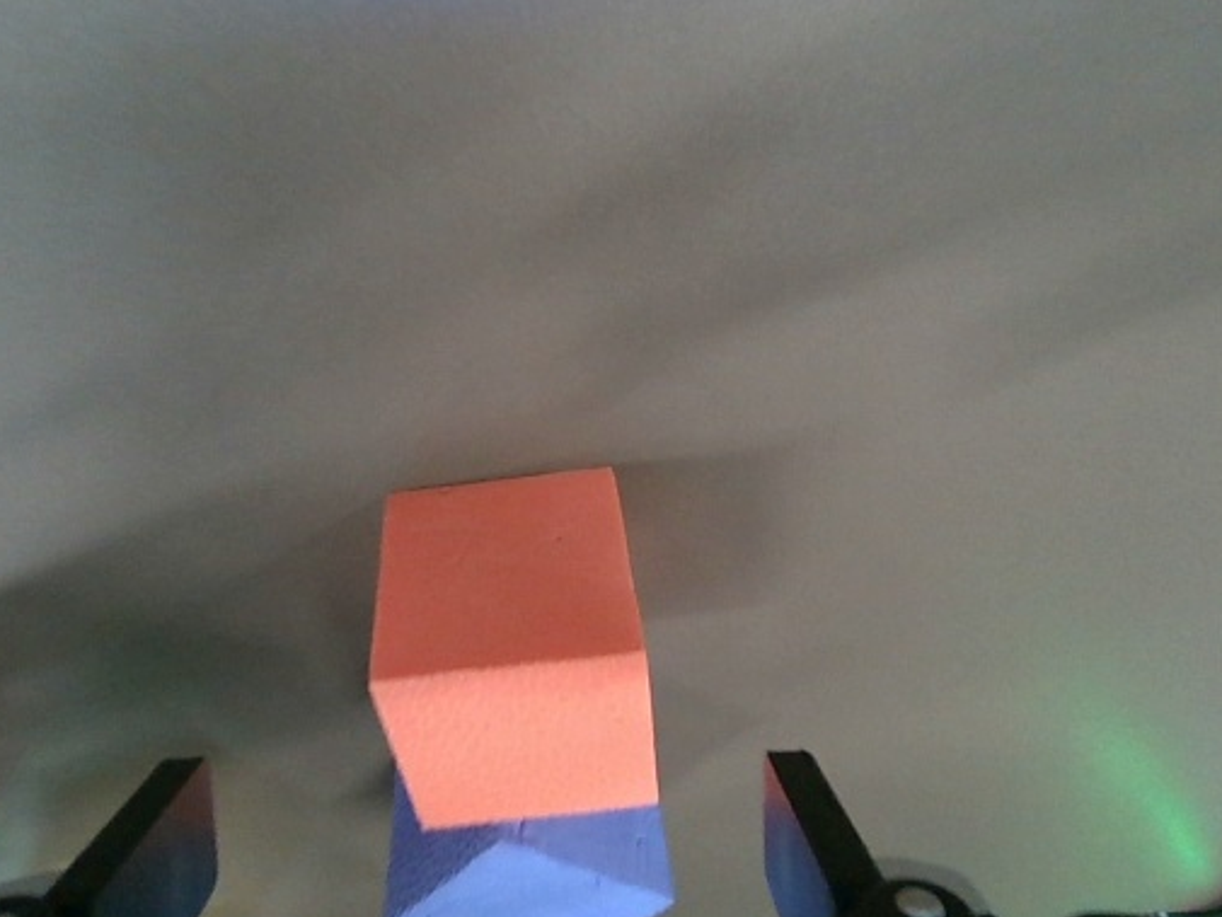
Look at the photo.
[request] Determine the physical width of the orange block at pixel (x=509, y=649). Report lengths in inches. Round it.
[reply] 2
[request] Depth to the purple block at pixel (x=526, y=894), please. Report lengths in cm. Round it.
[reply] 26
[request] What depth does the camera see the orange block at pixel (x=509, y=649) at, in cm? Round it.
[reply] 20
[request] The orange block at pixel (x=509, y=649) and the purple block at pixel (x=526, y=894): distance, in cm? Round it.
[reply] 10
